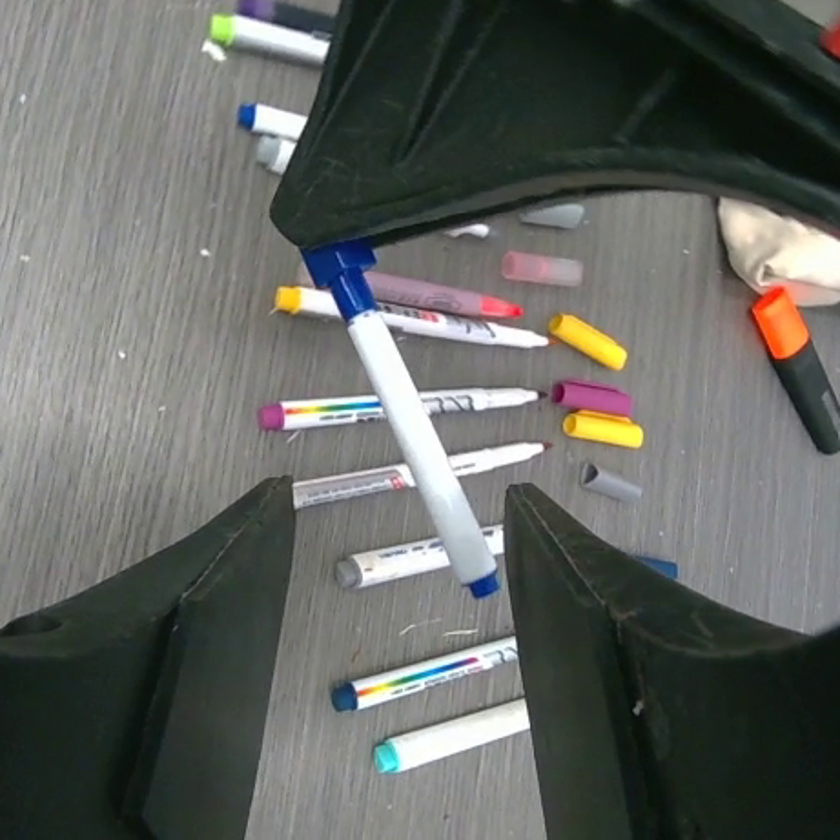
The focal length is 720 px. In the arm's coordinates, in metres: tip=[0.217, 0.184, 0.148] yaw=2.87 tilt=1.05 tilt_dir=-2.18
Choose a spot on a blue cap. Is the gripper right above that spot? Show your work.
Blue cap: pixel (341, 695)
Spot straight below the gripper: (219, 485)
Gap right in the picture ≈ 0.047 m
Gap up in the picture ≈ -0.082 m
Picture right, in the arm's axes = (cos(yaw), sin(yaw)) = (cos(2.87), sin(2.87)) = (-0.963, 0.268)
Picture up, in the arm's axes = (-sin(yaw), cos(yaw)) = (-0.268, -0.963)
Move = gap right × picture right + gap up × picture up = 0.047 × (-0.963, 0.268) + (-0.082) × (-0.268, -0.963) = (-0.023, 0.092) m
Goal = tip + move = (0.217, 0.184) + (-0.023, 0.092) = (0.194, 0.276) m
Length of the move = √((-0.023)² + 0.092²) = 0.095 m
Lined up (within 0.02 m)? 0.095 ≥ 0.02, so no
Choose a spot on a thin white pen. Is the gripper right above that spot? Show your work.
Thin white pen: pixel (347, 485)
Spot straight below the gripper: (219, 485)
Gap right in the picture ≈ 0.047 m
Gap up in the picture ≈ 0.000 m
Picture right, in the arm's axes = (cos(yaw), sin(yaw)) = (cos(2.87), sin(2.87)) = (-0.963, 0.268)
Picture up, in the arm's axes = (-sin(yaw), cos(yaw)) = (-0.268, -0.963)
Move = gap right × picture right + gap up × picture up = 0.047 × (-0.963, 0.268) + 0.000 × (-0.268, -0.963) = (-0.045, 0.013) m
Goal = tip + move = (0.217, 0.184) + (-0.045, 0.013) = (0.172, 0.197) m
Length of the move = √((-0.045)² + 0.013²) = 0.047 m
Lined up (within 0.02 m)? 0.047 ≥ 0.02, so no
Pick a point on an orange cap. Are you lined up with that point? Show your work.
Orange cap: pixel (775, 312)
Spot straight below the gripper: (219, 485)
Gap right in the picture ≈ 0.300 m
Gap up in the picture ≈ 0.092 m
Picture right, in the arm's axes = (cos(yaw), sin(yaw)) = (cos(2.87), sin(2.87)) = (-0.963, 0.268)
Picture up, in the arm's axes = (-sin(yaw), cos(yaw)) = (-0.268, -0.963)
Move = gap right × picture right + gap up × picture up = 0.300 × (-0.963, 0.268) + 0.092 × (-0.268, -0.963) = (-0.314, -0.008) m
Goal = tip + move = (0.217, 0.184) + (-0.314, -0.008) = (-0.097, 0.176) m
Length of the move = √((-0.314)² + (-0.008)²) = 0.314 m
Lined up (within 0.02 m)? 0.314 ≥ 0.02, so no
